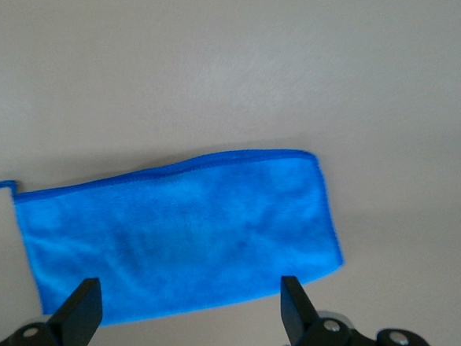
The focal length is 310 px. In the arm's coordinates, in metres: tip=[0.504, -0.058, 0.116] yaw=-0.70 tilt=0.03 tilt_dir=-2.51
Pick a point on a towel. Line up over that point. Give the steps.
Towel: pixel (178, 237)
Going straight down, the gripper lands at: (198, 219)
Gap right in the image: about -0.019 m
Gap up in the image: about -0.018 m
Image right, in the arm's axes = (cos(yaw), sin(yaw)) = (cos(-0.70), sin(-0.70)) = (0.765, -0.644)
Image up, in the arm's axes = (-sin(yaw), cos(yaw)) = (0.644, 0.765)
Move = gap right * image right + gap up * image up = -0.019 * (0.765, -0.644) + (-0.018) * (0.644, 0.765) = (-0.026, -0.002) m
Goal = tip + move = (0.504, -0.058) + (-0.026, -0.002) = (0.478, -0.060) m
Length of the move = sqrt((-0.026)^2 + (-0.002)^2) = 0.026 m
Lined up before moving (within 0.02 m)? 0.026 >= 0.02, so no
